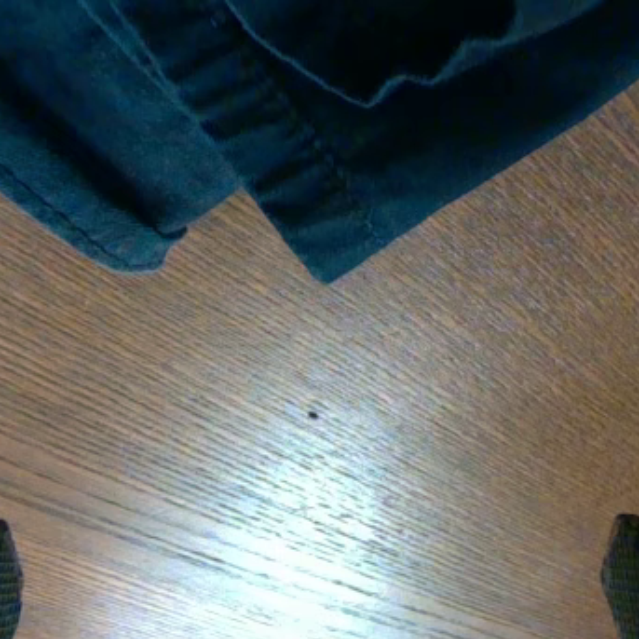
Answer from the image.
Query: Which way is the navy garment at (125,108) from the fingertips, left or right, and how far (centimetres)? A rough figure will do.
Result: 3 centimetres left
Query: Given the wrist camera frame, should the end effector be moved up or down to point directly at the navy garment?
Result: up
